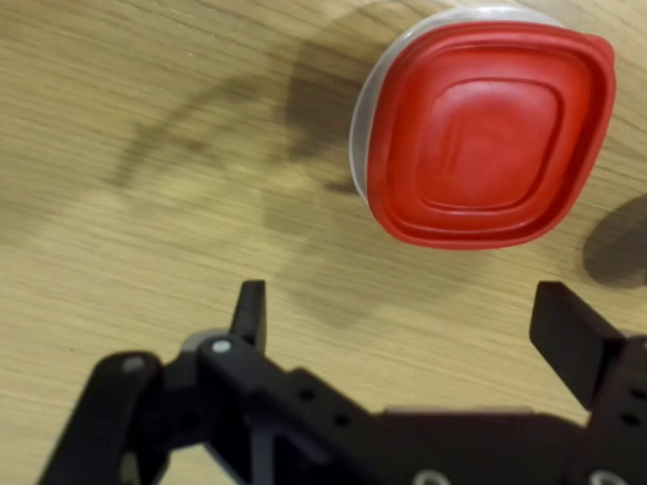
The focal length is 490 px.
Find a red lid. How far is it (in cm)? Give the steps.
Position in the image: (494, 106)
Opposite edges: (375, 116), (596, 155)
Apparent span = sqrt((596 - 375)^2 + (155 - 116)^2) = 224 px
Physical span ≈ 10.7 cm
Depth = focal length * physical span / apparent span = 490 * 10.7 / 224 = 23.4 cm
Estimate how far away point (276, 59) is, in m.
0.29
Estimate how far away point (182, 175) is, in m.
0.33
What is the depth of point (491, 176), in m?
0.24
